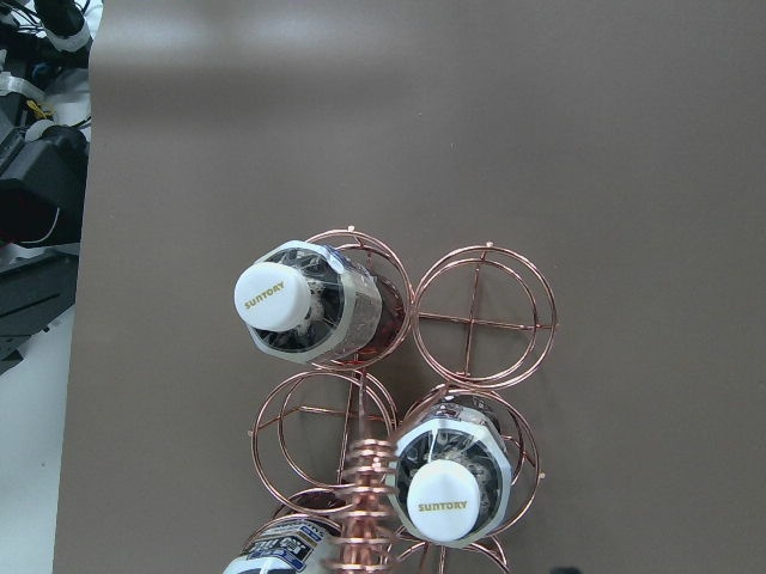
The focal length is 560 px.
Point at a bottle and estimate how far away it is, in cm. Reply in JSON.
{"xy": [309, 305], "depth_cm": 26.2}
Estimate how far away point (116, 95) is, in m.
0.483
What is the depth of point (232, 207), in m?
0.471
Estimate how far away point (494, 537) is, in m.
0.431
